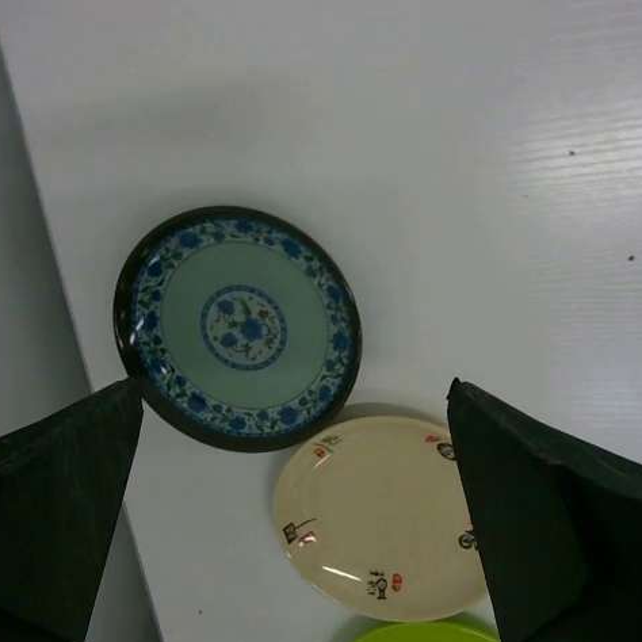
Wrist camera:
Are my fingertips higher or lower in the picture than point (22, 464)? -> Higher.
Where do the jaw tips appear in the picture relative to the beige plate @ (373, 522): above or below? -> Above.
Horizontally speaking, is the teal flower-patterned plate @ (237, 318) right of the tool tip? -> No.
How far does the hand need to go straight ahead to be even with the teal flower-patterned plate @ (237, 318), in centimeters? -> 12.7
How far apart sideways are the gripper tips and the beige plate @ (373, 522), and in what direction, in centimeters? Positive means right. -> +4.4
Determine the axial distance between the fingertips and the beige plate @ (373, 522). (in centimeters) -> 4.3
